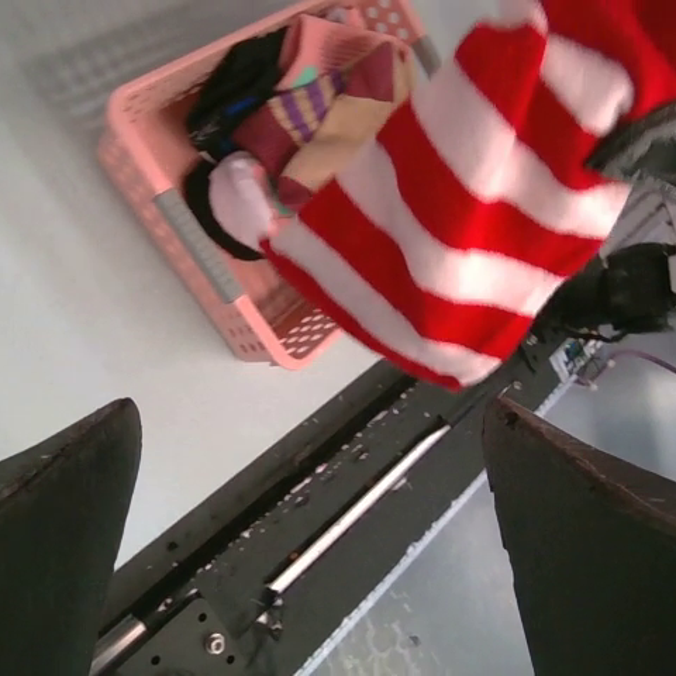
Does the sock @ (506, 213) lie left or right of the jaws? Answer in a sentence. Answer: The sock @ (506, 213) lies to the gripper's right.
